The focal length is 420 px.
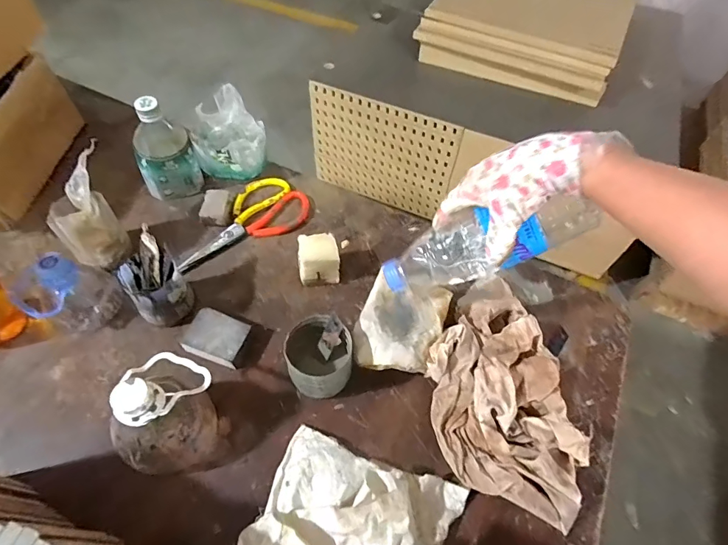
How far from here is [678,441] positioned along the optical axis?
1255 mm

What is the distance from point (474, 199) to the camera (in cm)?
39.8

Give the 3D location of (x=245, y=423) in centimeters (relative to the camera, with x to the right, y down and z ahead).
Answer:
(-13.0, 16.5, 46.4)

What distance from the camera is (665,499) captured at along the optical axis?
116.4 centimetres

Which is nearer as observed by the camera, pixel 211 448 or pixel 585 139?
pixel 585 139

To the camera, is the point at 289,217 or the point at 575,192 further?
the point at 289,217

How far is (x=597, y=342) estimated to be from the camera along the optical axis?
1.775 feet

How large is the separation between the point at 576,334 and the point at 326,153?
114.3cm

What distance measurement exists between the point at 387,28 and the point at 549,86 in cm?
55.4

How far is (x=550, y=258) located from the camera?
59.21 inches

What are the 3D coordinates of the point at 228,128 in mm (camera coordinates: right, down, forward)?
(-206, -218, 642)

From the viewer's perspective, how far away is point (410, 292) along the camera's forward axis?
0.496 m

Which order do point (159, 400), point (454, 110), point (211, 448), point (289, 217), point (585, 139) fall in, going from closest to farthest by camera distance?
point (585, 139)
point (159, 400)
point (211, 448)
point (289, 217)
point (454, 110)

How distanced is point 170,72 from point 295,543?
2196 millimetres

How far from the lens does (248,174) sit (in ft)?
2.071

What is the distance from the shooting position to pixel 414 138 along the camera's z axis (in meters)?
1.292

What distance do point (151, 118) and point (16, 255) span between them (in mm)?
252

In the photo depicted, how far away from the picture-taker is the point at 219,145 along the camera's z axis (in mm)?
651

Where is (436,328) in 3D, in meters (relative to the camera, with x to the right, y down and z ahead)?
(0.082, 0.063, 0.480)

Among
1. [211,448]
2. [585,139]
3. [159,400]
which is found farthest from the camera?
[211,448]

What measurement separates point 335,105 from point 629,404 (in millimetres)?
1308

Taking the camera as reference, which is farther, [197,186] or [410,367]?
[197,186]

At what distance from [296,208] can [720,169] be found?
135.0 cm
